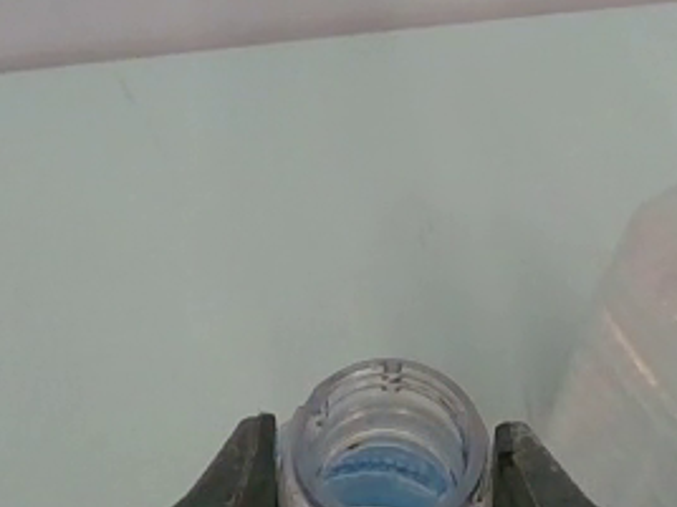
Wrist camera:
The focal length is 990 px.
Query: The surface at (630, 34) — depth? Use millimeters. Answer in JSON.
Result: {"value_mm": 530}
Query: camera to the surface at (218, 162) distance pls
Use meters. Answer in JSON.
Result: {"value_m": 0.478}
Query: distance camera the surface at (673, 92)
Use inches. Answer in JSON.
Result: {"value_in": 19.8}
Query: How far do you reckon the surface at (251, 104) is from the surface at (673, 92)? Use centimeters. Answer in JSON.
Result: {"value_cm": 21.4}
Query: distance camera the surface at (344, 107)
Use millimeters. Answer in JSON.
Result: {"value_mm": 500}
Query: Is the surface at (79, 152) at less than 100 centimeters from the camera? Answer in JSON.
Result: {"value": true}
